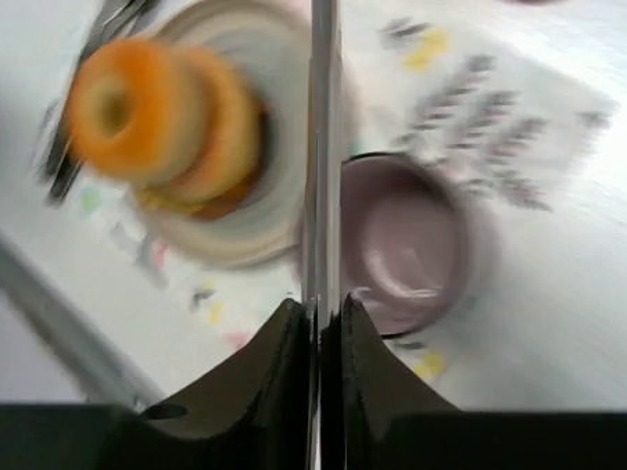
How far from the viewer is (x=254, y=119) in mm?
338

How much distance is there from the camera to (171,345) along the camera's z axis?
42.9 centimetres

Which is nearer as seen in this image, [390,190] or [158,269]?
[390,190]

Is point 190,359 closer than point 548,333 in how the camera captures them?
No

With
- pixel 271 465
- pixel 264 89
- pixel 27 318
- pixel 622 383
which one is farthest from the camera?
pixel 27 318

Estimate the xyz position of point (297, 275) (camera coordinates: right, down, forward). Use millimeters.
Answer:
(-10, 28, 374)

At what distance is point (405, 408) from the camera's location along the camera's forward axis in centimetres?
7.7

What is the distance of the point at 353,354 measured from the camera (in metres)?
0.102

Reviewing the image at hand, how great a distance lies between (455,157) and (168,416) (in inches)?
11.03

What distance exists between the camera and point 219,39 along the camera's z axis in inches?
15.49

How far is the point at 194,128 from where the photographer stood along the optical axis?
11.97 inches

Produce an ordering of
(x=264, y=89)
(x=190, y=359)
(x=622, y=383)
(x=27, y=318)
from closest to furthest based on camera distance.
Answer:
(x=622, y=383) → (x=264, y=89) → (x=190, y=359) → (x=27, y=318)

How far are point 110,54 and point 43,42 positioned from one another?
24.5 cm

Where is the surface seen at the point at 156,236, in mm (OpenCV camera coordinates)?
(-122, 1, 433)

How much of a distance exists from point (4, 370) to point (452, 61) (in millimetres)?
489

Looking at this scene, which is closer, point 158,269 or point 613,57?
point 613,57

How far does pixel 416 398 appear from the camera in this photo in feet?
0.267

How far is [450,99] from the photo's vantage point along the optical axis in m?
0.323

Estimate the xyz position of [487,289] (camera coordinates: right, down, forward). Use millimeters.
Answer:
(102, 32, 313)

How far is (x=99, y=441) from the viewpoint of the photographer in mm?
35

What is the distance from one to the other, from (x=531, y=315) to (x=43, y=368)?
0.426 m

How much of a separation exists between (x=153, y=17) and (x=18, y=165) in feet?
0.658

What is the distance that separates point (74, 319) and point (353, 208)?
11.79 inches
